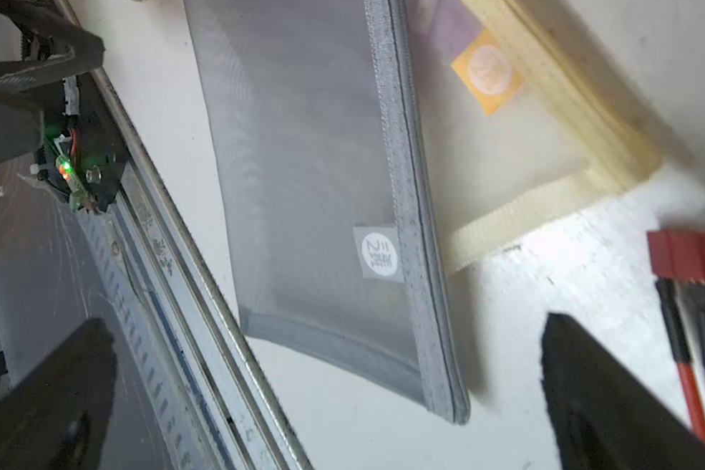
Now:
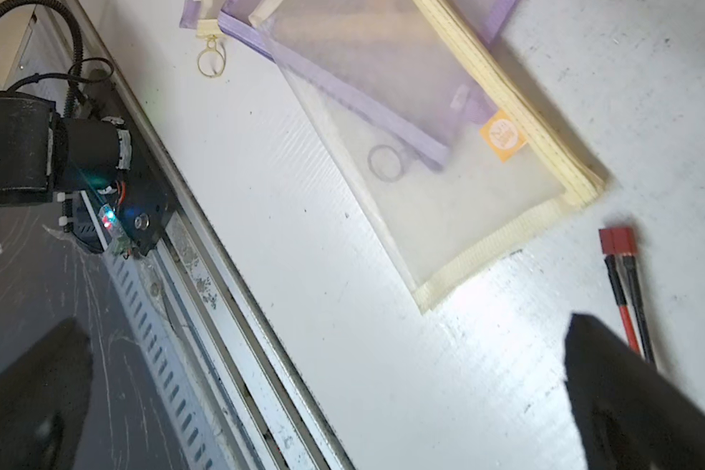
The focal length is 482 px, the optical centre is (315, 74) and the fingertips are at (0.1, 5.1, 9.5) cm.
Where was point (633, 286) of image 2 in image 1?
out of view
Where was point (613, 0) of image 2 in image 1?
out of view
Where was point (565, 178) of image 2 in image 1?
[588, 144]
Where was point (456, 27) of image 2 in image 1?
out of view
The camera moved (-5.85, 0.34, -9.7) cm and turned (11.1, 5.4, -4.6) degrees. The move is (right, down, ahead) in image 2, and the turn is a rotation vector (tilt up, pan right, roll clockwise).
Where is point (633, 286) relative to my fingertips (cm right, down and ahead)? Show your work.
Same point in image 1: out of view, so can't triangulate
Depth by eye ≈ 20.9 cm
Right of the camera ≈ 13.8 cm
Down from the camera ≈ 8.6 cm
From the fingertips = (right, down, depth) - fingertips = (13.8, 8.6, 20.9) - (0.1, 5.1, 9.5) = (13.7, 3.5, 11.4) cm
Between the fingers? no
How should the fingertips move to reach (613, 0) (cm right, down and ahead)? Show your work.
Same point in image 1: out of view, so can't triangulate
Depth by eye ≈ 23.4 cm
Right of the camera ≈ 14.4 cm
Down from the camera ≈ -3.3 cm
From the fingertips = (right, down, depth) - fingertips = (14.4, -3.3, 23.4) - (0.1, 5.1, 9.5) = (14.3, -8.4, 13.9) cm
Between the fingers? no
